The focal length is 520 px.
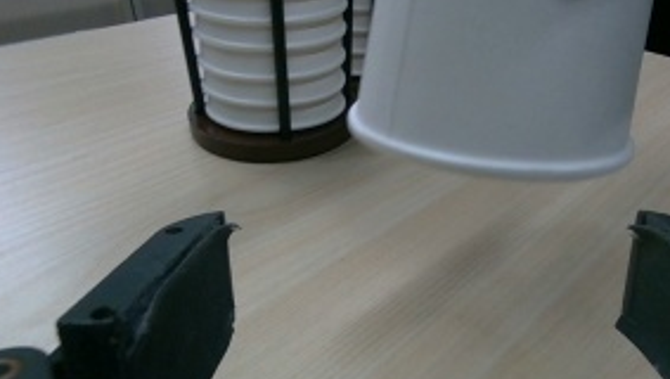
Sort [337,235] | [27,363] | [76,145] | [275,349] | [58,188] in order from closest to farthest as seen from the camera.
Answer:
[27,363] < [275,349] < [337,235] < [58,188] < [76,145]

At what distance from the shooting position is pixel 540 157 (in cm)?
12.9

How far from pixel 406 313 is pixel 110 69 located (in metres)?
0.335

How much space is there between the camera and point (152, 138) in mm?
327

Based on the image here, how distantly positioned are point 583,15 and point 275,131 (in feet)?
0.650

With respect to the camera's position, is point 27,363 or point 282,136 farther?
point 282,136

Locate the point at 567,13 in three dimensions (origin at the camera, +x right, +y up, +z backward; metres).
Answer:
(0.055, 0.042, -0.118)

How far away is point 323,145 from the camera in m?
0.303

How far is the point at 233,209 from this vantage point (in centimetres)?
26.2

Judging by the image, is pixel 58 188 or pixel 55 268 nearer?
pixel 55 268

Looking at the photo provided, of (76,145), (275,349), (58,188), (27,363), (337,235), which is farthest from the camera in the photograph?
(76,145)

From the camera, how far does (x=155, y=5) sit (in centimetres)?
171.3

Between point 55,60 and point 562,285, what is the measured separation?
42.8cm

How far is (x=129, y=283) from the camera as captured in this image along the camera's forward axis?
0.074 meters

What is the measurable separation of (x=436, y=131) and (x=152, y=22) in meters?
0.479

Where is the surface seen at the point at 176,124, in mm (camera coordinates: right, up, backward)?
(-100, 42, -343)

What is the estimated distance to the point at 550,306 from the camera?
7.84 inches

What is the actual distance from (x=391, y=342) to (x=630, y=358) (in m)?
0.088

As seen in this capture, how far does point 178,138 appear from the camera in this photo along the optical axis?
1.070ft

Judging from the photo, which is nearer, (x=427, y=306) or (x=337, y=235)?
(x=427, y=306)

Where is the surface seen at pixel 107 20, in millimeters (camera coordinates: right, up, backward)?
(-690, 519, -1664)

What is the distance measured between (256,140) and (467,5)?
0.188 meters

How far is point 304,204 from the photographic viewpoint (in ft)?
0.865
